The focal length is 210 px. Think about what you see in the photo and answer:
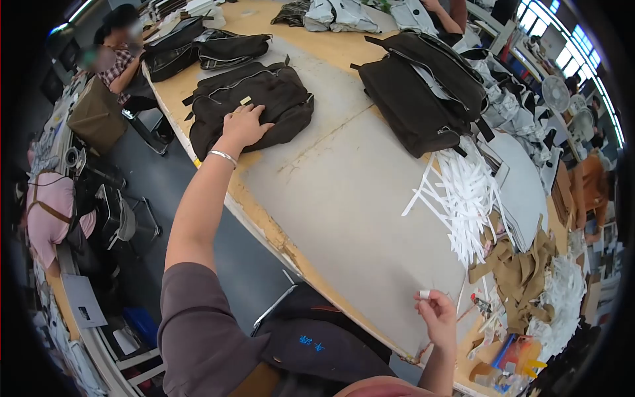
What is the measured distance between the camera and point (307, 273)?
1.193ft

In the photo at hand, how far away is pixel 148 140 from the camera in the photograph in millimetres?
1145

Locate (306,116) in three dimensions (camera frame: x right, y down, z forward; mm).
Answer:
(-29, -171, 423)

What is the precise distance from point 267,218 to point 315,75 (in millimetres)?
434

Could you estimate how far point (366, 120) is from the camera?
1.613ft

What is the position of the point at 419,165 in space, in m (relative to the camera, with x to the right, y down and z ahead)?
(0.249, -0.072, 0.462)

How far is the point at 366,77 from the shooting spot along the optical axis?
16.73 inches

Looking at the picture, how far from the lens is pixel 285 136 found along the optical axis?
1.434 feet

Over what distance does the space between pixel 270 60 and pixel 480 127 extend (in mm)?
628

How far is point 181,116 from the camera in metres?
0.48

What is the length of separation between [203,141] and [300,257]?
335 mm

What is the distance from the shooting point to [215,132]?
392 millimetres

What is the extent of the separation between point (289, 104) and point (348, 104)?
0.16 m

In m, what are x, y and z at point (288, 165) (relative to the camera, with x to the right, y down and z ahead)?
(-0.068, -0.065, 0.438)

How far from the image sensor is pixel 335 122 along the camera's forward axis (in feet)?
1.58

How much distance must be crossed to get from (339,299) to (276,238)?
0.17 metres

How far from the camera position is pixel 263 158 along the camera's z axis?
0.44 m

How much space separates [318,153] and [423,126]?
24.0 centimetres
